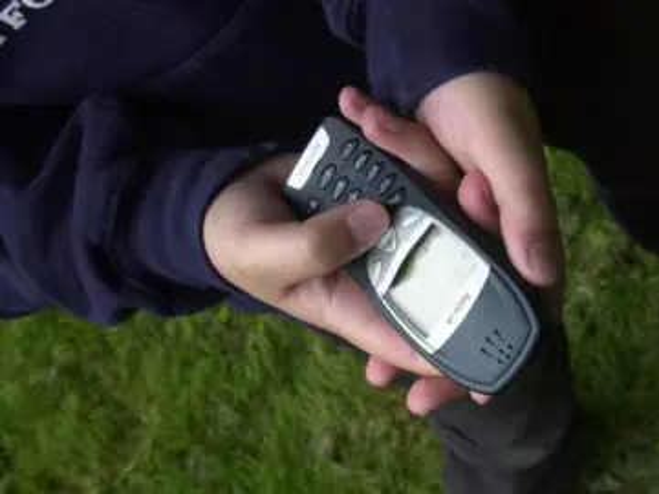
Going straight from the phone keypad at (354, 178) to the mobile phone at (423, 260) covers 5.1cm.
Edge to edge, the phone keypad at (354, 178) spans 3.7cm.
The z-distance from the camera to the mobile phone is 75.3cm.
At its longest, the mobile phone measures roughly 13.4cm.
The physical width of the mobile phone comes out to 5.5cm.
